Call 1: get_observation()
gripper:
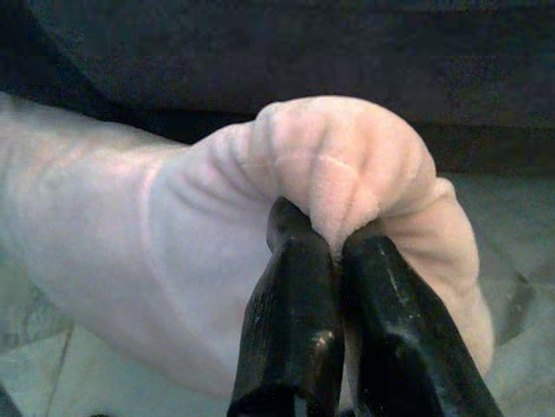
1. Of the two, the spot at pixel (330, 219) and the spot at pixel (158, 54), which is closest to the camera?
The spot at pixel (330, 219) is nearer.
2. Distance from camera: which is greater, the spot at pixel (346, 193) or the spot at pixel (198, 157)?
Probably the spot at pixel (198, 157).
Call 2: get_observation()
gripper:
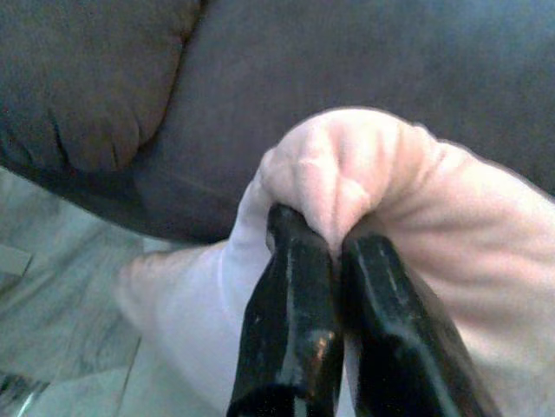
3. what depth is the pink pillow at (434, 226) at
Depth: 102 mm.
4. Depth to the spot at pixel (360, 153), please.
That's 89 mm.
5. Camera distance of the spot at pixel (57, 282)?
It's about 797 mm away.
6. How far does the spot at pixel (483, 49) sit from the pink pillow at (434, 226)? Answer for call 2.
Looks like 279 mm.
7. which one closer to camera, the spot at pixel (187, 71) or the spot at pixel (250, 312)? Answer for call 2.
Should be the spot at pixel (250, 312).
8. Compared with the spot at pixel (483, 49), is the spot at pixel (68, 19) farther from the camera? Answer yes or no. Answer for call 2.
No.
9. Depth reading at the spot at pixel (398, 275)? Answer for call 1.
The spot at pixel (398, 275) sits about 64 mm away.
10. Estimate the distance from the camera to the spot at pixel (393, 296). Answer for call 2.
Approximately 61 mm.
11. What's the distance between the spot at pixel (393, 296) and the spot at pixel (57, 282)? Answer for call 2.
Roughly 916 mm in a straight line.
